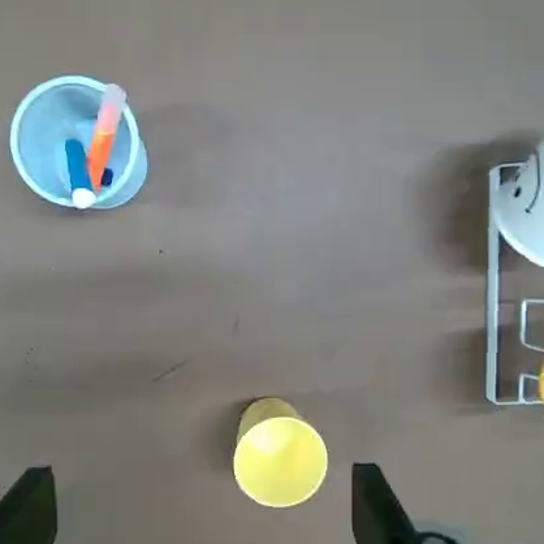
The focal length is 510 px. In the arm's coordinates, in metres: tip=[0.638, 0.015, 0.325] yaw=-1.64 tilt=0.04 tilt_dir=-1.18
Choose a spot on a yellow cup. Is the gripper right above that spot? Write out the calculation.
Yellow cup: pixel (281, 461)
Spot straight below the gripper: (215, 318)
Error right in the image ≈ 0.055 m
Error up in the image ≈ -0.113 m
Image right, in the arm's axes = (cos(yaw), sin(yaw)) = (cos(-1.64), sin(-1.64)) = (-0.069, -0.998)
Image up, in the arm's axes = (-sin(yaw), cos(yaw)) = (0.998, -0.069)
Move = error right × image right + error up × image up = 0.055 × (-0.069, -0.998) + (-0.113) × (0.998, -0.069) = (-0.117, -0.047) m
New position = tip + move = (0.638, 0.015) + (-0.117, -0.047) = (0.521, -0.032) m
Length of the move = √((-0.117)² + (-0.047)²) = 0.126 m
Lined up (within 0.02 m)? 0.126 ≥ 0.02, so no
